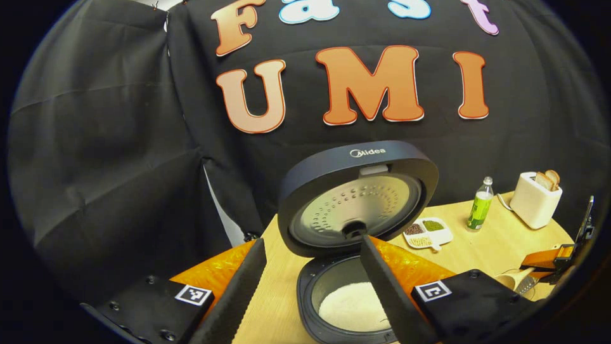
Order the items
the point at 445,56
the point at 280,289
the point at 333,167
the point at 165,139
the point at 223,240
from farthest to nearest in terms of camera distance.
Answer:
the point at 223,240
the point at 165,139
the point at 445,56
the point at 280,289
the point at 333,167

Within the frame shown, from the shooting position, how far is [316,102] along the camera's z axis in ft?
2.311

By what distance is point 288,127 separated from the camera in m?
0.778

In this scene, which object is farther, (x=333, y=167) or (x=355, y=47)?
(x=355, y=47)

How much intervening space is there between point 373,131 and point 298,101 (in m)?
0.308

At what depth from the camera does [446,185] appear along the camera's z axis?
70.1 centimetres

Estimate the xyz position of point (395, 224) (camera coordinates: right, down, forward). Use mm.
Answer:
(166, 113, 338)

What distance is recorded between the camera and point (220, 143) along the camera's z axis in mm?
909

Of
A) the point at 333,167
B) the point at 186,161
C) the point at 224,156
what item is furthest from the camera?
the point at 224,156

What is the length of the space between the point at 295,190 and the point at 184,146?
84.7cm

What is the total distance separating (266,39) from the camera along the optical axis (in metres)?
0.638

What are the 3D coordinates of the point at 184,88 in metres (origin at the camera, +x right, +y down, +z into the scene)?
(-0.598, -0.447, 0.779)

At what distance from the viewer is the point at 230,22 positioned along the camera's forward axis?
620 mm

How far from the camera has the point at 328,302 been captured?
1.099 ft

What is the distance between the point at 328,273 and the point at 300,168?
0.843ft

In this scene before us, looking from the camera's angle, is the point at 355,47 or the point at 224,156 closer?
the point at 355,47

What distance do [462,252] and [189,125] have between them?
1.248 metres

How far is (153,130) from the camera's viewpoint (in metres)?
0.635

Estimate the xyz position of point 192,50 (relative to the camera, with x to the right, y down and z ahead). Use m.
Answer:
(-0.566, -0.666, 0.715)

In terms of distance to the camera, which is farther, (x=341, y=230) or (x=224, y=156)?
(x=224, y=156)

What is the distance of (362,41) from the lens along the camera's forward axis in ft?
1.847

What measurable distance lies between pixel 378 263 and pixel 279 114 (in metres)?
0.747

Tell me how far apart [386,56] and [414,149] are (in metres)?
0.570
